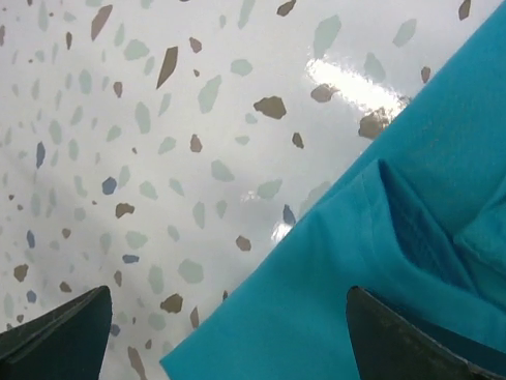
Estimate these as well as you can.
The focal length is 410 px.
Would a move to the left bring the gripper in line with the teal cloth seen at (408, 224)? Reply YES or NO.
NO
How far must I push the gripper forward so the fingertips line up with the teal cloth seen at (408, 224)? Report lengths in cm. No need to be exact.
3 cm
